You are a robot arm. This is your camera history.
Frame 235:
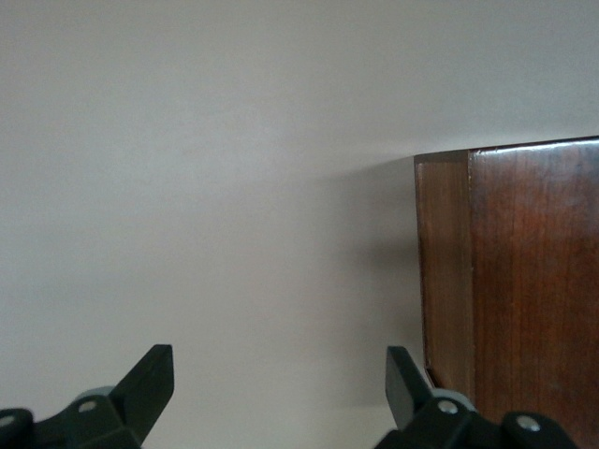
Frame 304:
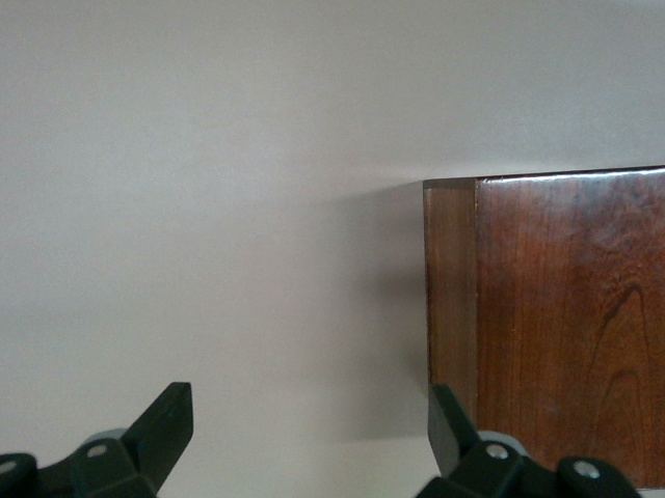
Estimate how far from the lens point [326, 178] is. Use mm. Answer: roughly 583 millimeters
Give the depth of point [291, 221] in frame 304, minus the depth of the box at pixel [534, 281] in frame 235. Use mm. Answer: 249 millimeters
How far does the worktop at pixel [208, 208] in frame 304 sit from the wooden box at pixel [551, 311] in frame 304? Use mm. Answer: roughly 460 millimeters
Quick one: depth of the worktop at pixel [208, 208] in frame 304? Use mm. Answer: roughly 587 millimeters
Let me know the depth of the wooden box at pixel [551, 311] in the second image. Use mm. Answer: roughly 396 millimeters
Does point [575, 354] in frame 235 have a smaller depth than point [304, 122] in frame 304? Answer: yes
